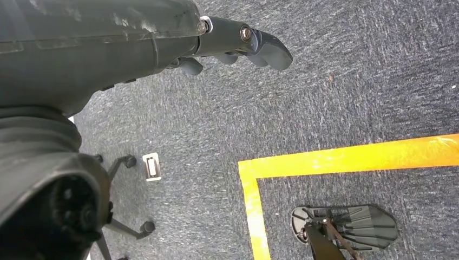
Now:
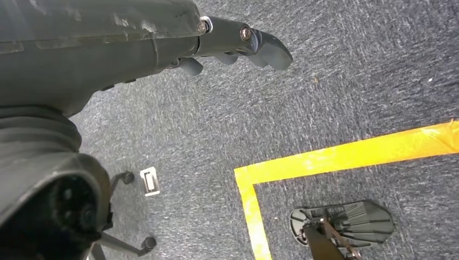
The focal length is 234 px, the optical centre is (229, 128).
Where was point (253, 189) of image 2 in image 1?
[256, 183]
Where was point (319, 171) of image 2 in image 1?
[325, 171]
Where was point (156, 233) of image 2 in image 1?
[155, 218]
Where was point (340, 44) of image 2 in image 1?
[360, 41]
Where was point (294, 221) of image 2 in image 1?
[295, 218]
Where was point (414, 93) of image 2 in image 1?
[434, 100]
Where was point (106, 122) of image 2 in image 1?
[111, 104]
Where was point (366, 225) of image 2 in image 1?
[369, 229]
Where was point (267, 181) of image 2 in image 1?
[270, 176]
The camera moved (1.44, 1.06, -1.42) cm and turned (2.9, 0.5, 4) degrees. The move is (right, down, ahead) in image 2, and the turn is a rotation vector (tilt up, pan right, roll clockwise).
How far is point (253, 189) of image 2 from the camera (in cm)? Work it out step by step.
Match in image 1: (256, 183)
Lens distortion: small
With the camera's turn undone = (256, 183) rotated by (-2.9, -0.5, -4) degrees = (259, 194)
Shift in x = 259 - 253 = 6 px, too small to triangulate
Depth by eye: about 69.6 cm
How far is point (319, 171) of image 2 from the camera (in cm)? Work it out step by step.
Match in image 1: (325, 171)
Lens distortion: small
With the camera's turn undone = (325, 171) rotated by (-2.9, -0.5, -4) degrees = (327, 176)
Shift in x = 327 - 319 = 8 px, too small to triangulate
Depth by eye: about 58.2 cm
